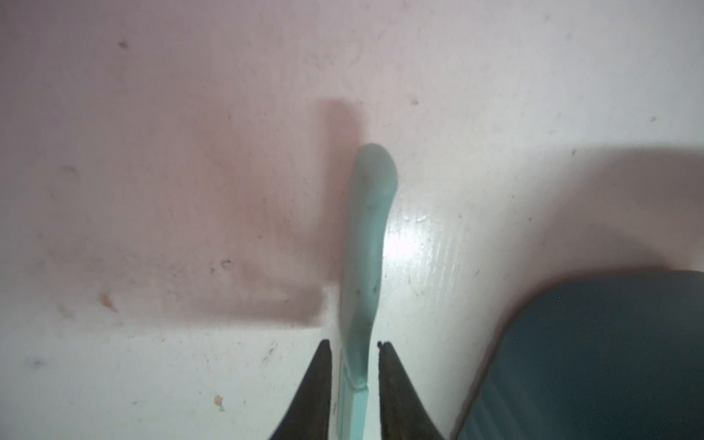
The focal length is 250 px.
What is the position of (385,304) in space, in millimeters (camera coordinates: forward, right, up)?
(108, 14, -36)

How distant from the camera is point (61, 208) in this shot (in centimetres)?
6.8

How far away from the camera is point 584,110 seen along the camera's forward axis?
0.09m

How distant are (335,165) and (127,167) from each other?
0.06m

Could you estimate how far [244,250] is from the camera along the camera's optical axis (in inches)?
3.31

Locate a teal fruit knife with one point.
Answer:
[367,235]

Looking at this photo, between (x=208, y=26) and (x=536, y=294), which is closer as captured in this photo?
(x=208, y=26)

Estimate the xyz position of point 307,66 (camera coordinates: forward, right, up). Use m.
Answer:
(0.065, -0.012, 0.037)

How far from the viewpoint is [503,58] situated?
0.07 metres

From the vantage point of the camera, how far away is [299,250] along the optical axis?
8.9 cm

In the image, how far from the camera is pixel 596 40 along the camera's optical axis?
77 mm

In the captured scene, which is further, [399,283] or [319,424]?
[399,283]

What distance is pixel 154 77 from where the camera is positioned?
6.0 cm

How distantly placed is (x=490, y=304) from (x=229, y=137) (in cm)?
12.9

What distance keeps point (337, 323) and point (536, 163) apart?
98mm

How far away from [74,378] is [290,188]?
0.344ft

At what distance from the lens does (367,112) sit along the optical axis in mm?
73
